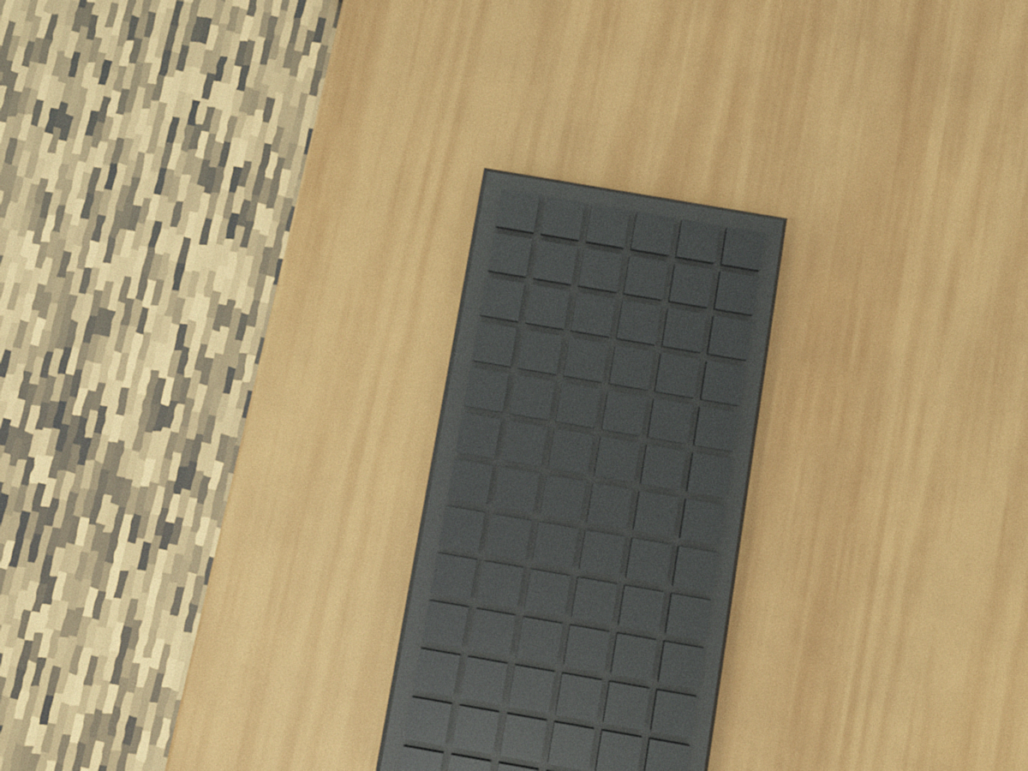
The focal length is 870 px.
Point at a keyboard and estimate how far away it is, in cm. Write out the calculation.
Pixel: (585, 485)
Edges: (430, 469), (742, 521)
Size in the image = √((742 - 430)² + (521 - 469)²) = 316 px
Actual size ≈ 12.9 cm
Depth = focal length × actual size / size in the image = 870 × 12.9 / 316 = 35.5 cm
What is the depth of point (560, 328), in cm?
35.9
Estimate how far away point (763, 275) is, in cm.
36.5
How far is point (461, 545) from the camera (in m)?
0.351
